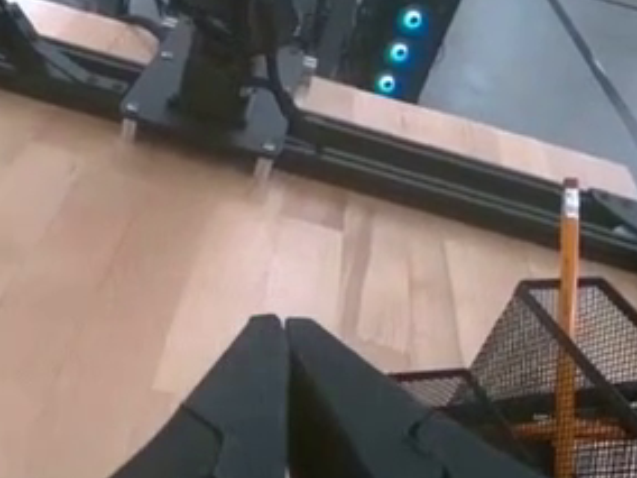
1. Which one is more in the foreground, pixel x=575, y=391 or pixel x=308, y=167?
Pixel x=575, y=391.
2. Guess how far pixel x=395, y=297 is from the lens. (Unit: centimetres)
48.7 cm.
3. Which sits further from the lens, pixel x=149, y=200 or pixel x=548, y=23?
Pixel x=548, y=23.
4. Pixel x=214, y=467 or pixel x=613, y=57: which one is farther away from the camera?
Pixel x=613, y=57.
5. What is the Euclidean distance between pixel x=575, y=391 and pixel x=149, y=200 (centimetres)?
28.6 cm.
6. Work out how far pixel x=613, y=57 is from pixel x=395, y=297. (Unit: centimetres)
395.8 cm.
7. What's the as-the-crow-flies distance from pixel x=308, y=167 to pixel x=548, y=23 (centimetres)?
401.5 cm.
